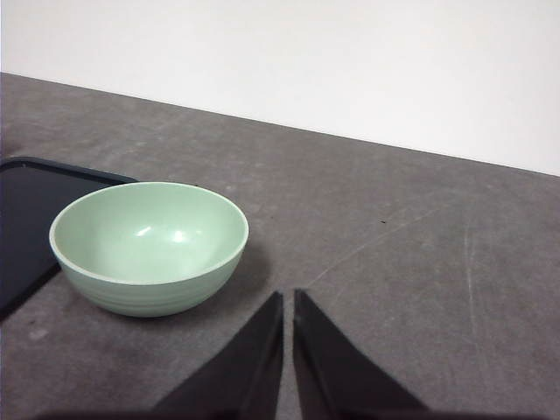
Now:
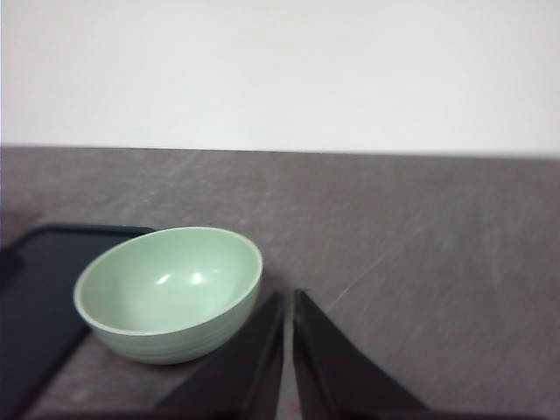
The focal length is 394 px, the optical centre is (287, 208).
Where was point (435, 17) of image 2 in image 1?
[454, 17]
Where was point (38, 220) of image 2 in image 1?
[16, 152]
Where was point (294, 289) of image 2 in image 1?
[273, 262]
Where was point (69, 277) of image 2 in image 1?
[42, 215]
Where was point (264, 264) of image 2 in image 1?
[249, 234]
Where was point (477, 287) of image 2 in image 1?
[451, 288]
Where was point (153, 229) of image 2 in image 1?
[137, 180]
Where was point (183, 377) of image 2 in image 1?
[150, 332]
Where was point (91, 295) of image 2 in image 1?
[65, 234]
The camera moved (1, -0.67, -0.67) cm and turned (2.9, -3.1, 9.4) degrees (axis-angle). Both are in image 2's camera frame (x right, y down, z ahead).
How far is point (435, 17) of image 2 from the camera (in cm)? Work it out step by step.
Match in image 1: (454, 17)
Lens distortion: small
With the camera's turn undone = (454, 17) rotated by (-2.9, 3.1, -9.4) degrees = (443, 11)
Parallax in x = 443 − 435 = 8 px, too small to triangulate
Estimated depth ≈ 61.1 cm
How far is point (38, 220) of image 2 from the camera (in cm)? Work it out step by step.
Match in image 1: (16, 152)
Lens distortion: small
With the camera's turn undone = (16, 152) rotated by (-2.9, 3.1, -9.4) degrees = (43, 215)
Parallax in x = 43 − 38 = 5 px, too small to triangulate
Estimated depth ≈ 50.3 cm
